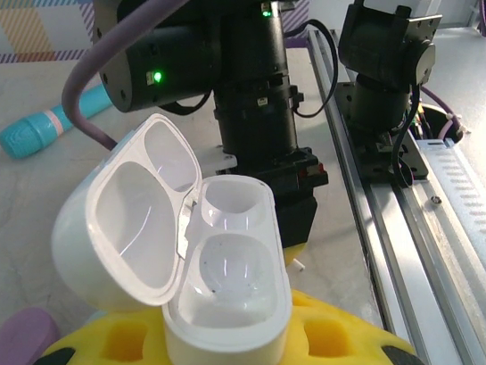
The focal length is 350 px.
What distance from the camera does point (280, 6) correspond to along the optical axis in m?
0.227

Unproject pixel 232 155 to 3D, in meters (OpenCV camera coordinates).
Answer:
(-0.007, -0.019, 0.255)

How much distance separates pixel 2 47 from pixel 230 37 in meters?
0.728

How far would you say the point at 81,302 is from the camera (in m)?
0.294

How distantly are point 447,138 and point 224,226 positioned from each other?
441 mm

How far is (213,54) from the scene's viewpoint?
20.3cm

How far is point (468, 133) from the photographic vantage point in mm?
436

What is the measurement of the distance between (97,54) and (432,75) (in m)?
0.550

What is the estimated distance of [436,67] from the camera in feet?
1.818

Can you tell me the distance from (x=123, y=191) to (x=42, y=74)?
67.2 cm

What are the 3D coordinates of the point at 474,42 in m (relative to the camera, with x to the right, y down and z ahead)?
(0.393, -0.238, 0.608)

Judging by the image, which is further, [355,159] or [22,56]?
[22,56]

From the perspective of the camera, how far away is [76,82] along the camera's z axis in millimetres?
123

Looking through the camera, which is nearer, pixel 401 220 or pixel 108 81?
pixel 108 81

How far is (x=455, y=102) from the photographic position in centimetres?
48.5

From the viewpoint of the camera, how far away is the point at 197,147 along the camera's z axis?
43.7cm

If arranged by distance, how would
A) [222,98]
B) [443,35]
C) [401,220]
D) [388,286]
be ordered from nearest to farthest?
[222,98] → [388,286] → [401,220] → [443,35]

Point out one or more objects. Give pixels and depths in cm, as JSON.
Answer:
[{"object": "white charging case", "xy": [231, 276], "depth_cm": 6.7}]
